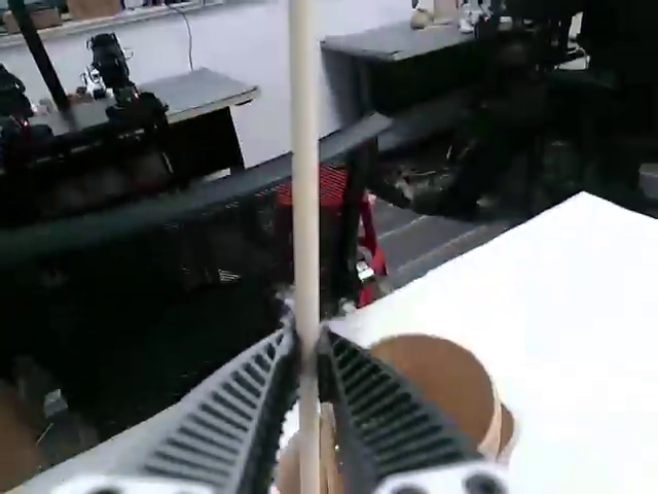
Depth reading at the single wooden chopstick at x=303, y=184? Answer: The camera's distance to the single wooden chopstick at x=303, y=184 comes out to 0.11 m.
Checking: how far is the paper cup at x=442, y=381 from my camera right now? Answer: From where the picture was taken, the paper cup at x=442, y=381 is about 0.25 m away.
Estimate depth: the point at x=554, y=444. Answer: The point at x=554, y=444 is at a depth of 0.37 m.
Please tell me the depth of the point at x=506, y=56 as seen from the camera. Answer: The distance from the camera to the point at x=506, y=56 is 1.88 m.
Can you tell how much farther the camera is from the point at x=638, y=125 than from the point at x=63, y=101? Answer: Relative to the camera, the point at x=638, y=125 is deeper than the point at x=63, y=101 by 0.21 m.
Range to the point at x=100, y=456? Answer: Looking through the camera, the point at x=100, y=456 is about 0.42 m away.
